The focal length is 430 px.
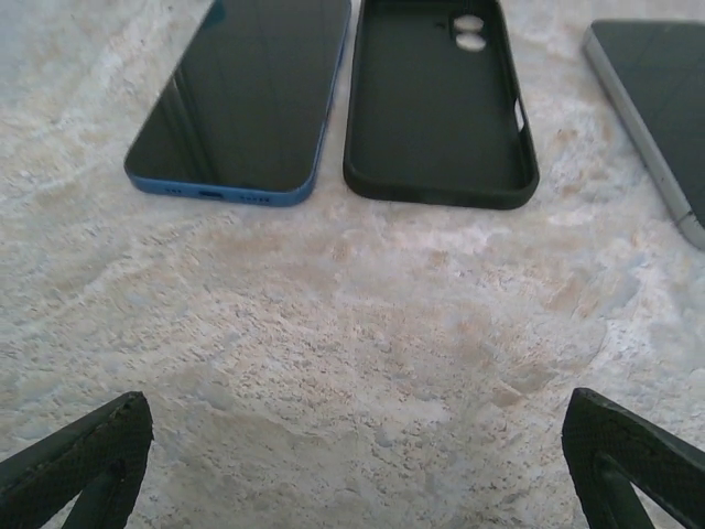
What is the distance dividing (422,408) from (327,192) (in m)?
0.085

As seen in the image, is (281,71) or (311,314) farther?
(281,71)

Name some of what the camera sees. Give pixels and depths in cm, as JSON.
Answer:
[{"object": "empty black case", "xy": [438, 98], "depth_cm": 18.9}, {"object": "silver-edged phone", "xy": [661, 111], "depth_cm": 18.6}, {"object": "blue-edged phone", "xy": [247, 98], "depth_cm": 17.9}]

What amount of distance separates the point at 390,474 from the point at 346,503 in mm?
13

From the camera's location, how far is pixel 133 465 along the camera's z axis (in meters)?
0.089

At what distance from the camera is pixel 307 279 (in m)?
0.142

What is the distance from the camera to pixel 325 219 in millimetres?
156

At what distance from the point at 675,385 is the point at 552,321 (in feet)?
0.125

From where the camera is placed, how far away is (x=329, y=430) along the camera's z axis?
0.116 meters

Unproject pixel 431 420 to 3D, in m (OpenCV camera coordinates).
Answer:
(0.022, 0.042, 0.118)

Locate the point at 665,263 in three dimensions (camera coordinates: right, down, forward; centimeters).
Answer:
(11.1, -0.1, 15.1)

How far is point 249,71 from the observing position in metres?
0.189

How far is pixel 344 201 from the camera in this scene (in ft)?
0.528

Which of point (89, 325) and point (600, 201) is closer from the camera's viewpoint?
point (89, 325)

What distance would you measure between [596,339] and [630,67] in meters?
0.148

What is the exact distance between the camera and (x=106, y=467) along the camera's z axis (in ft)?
0.261

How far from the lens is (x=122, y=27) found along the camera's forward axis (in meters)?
0.222
